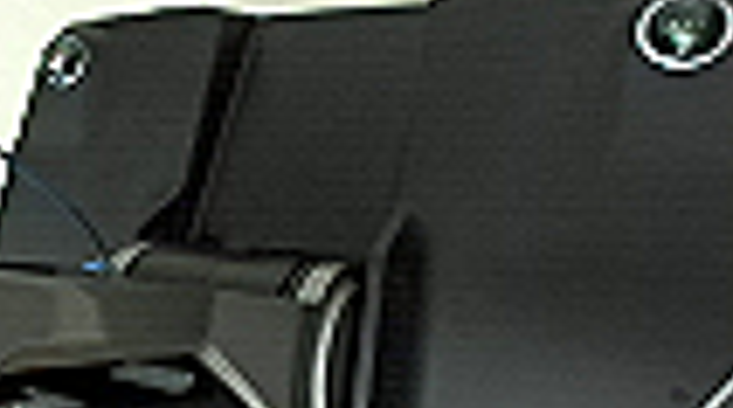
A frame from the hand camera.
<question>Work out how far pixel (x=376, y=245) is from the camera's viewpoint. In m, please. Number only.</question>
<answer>0.44</answer>
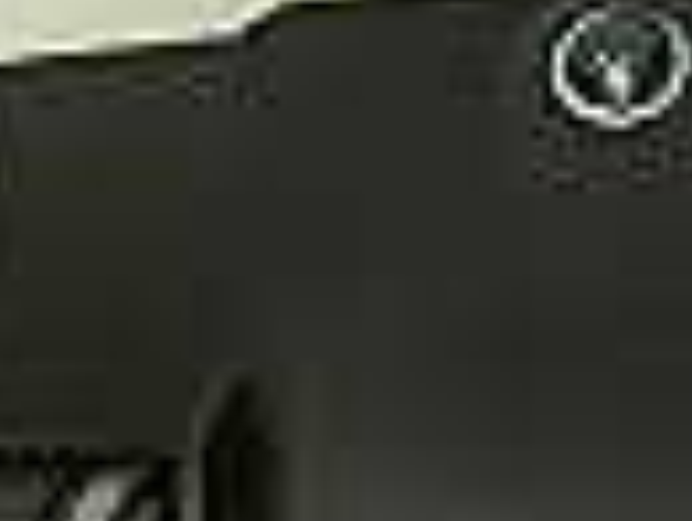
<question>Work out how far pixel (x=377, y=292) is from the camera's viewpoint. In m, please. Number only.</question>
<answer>0.42</answer>
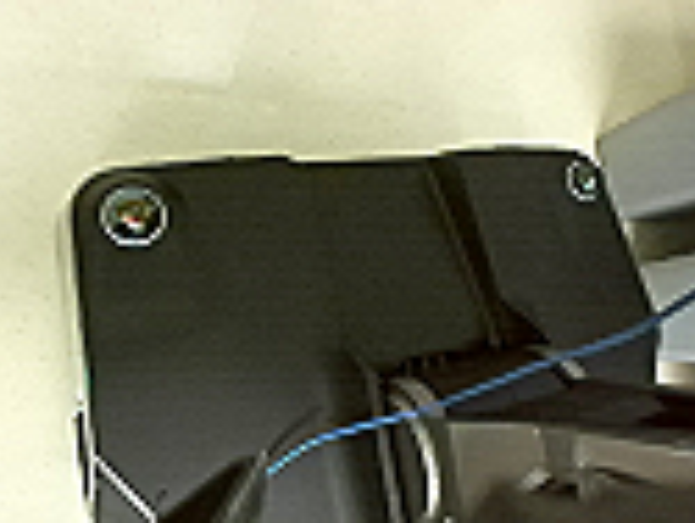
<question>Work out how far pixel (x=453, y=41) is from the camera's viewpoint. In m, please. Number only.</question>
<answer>1.01</answer>
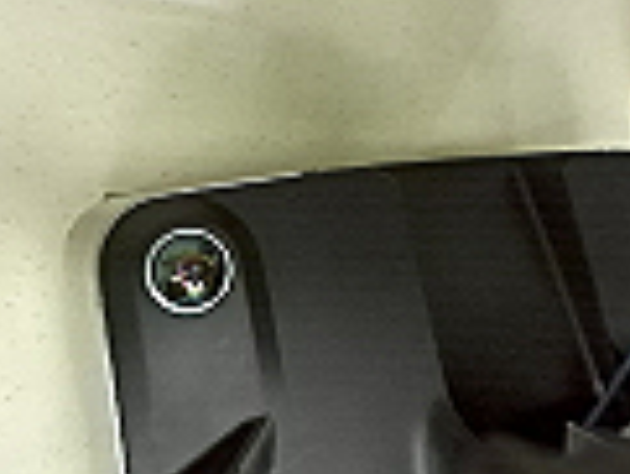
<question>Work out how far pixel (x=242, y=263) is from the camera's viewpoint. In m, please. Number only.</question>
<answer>0.31</answer>
